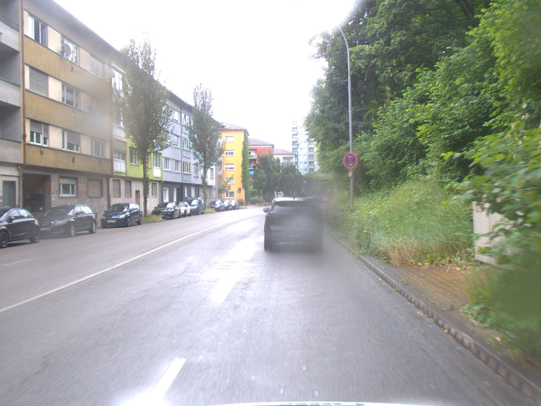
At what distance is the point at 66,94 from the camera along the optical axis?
120 feet

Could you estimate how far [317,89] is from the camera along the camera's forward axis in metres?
37.9

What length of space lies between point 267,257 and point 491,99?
25.3ft

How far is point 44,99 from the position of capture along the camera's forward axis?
109 feet

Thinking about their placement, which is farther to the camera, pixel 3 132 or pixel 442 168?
pixel 3 132

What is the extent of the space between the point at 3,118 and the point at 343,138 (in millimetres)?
20152

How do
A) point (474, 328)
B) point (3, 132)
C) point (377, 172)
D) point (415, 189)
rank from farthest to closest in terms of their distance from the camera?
point (3, 132)
point (377, 172)
point (415, 189)
point (474, 328)

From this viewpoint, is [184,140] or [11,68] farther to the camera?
[184,140]

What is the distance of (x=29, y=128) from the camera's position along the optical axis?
104 ft

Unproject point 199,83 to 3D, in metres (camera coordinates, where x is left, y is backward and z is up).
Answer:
(8.59, -66.32, 13.80)

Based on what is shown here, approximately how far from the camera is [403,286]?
366 inches

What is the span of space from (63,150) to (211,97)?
31.8 m

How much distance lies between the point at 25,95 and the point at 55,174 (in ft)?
19.3

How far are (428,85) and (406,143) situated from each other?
11.2 ft

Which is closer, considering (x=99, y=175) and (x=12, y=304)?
(x=12, y=304)

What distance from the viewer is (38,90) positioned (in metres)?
32.8

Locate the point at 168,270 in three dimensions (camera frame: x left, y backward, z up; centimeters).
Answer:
(230, -1238, -144)

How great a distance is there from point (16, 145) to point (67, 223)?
7.39 meters

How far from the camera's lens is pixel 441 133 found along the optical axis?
16.5 m

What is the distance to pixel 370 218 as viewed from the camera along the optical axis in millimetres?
18034

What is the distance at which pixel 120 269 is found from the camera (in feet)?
41.8

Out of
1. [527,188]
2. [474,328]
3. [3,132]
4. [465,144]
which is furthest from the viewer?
[3,132]

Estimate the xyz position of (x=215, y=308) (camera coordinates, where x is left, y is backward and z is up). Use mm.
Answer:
(797, -8012, -1457)
